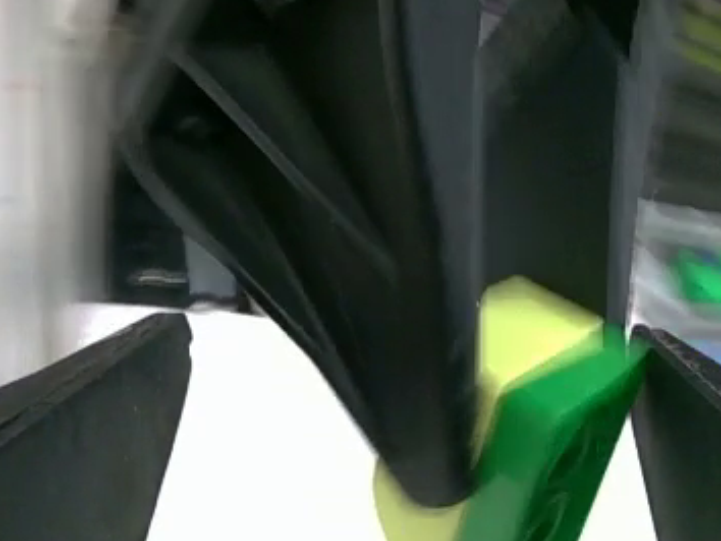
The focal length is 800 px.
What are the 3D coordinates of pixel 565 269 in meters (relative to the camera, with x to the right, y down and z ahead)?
(0.039, 0.000, 0.148)

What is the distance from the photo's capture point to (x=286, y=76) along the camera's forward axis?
12.1 cm

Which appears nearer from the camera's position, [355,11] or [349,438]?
[355,11]

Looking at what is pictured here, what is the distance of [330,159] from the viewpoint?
120mm

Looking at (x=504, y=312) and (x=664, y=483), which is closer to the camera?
(x=664, y=483)

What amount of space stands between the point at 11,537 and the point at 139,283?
16.68 inches

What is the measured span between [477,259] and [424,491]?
39 millimetres

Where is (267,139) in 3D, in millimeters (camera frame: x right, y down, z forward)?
(-14, -20, 120)

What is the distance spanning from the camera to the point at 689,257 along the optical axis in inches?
32.09

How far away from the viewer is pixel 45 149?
0.54 meters

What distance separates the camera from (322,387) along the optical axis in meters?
0.54

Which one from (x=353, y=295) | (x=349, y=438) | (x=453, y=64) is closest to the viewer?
(x=453, y=64)

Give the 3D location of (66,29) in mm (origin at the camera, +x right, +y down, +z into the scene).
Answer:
(-209, -173, 586)

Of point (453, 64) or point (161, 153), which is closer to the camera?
point (453, 64)

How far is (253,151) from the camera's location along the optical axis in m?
0.13

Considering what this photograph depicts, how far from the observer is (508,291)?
0.15 meters

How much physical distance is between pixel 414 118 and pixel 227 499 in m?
0.40

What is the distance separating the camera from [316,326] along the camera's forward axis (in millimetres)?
130

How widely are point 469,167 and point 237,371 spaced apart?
41.7cm

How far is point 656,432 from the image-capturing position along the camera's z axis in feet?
0.41

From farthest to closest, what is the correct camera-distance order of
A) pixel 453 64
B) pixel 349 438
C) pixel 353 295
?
pixel 349 438 → pixel 353 295 → pixel 453 64

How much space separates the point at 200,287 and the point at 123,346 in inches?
15.65
